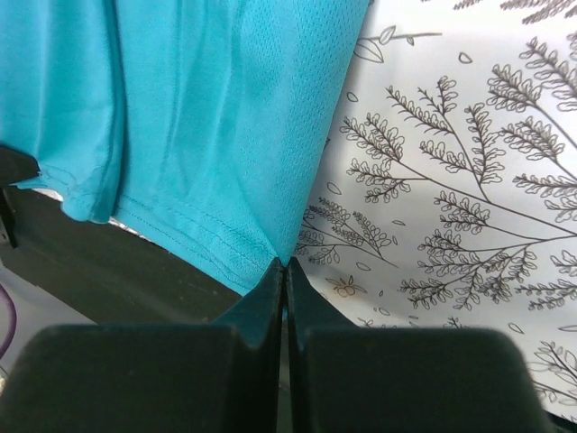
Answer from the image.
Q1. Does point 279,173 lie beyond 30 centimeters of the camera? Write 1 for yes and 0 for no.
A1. 0

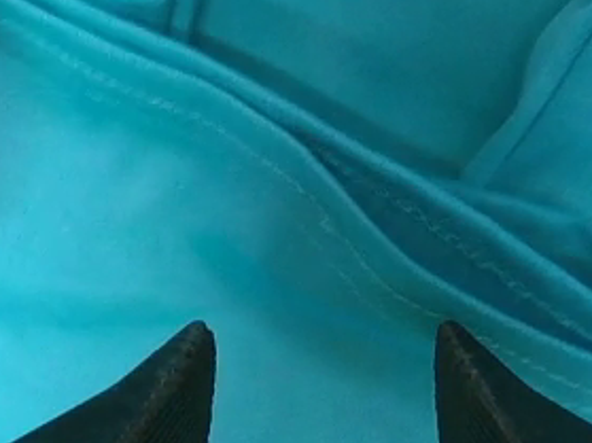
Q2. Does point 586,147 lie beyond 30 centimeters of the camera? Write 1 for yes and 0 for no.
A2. 0

